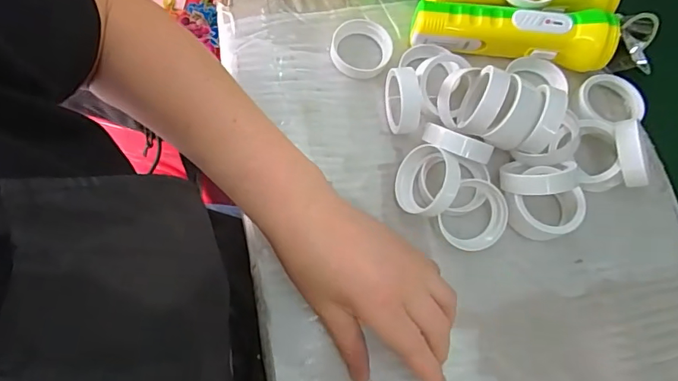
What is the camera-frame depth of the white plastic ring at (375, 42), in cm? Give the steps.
Opposite edges: (329, 50), (393, 50)
True size across the view ≈ 5.7 cm
Apparent size = 393 − 329 = 64 px
Focal length ≈ 470 px
Distance = focal length × true size / apparent size = 470 × 5.7 / 64 = 41.9 cm
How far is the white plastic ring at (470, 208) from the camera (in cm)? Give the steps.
Opposite edges: (496, 187), (453, 247)
True size across the view ≈ 5.5 cm
Apparent size = √((496 − 453)² + (247 − 187)²) = 74 px
Distance = focal length × true size / apparent size = 470 × 5.5 / 74 = 34.9 cm
